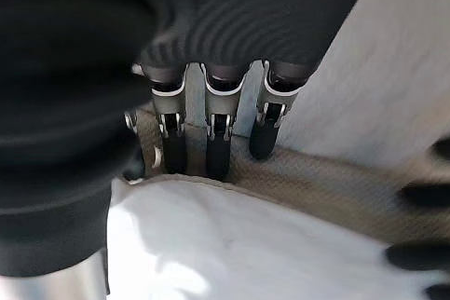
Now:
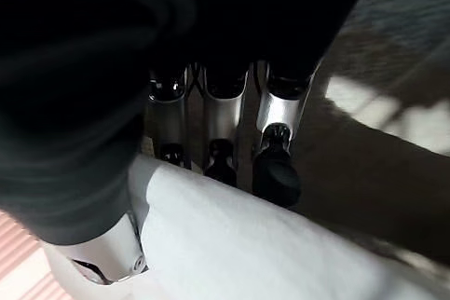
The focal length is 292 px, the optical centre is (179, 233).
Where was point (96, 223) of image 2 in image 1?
moved
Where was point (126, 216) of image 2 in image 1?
moved
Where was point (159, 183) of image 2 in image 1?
moved
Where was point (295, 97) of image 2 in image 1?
on the gripper
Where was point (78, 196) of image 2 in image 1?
on the gripper
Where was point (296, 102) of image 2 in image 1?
on the gripper
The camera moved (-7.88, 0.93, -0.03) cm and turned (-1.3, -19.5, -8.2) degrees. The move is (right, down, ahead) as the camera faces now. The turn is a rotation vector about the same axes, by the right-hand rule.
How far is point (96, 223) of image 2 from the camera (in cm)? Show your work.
Same point in image 1: it moved, so can't triangulate
Depth by eye: about 7.7 cm
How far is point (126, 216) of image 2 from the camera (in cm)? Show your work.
Same point in image 1: it moved, so can't triangulate
Depth by eye: about 8.0 cm
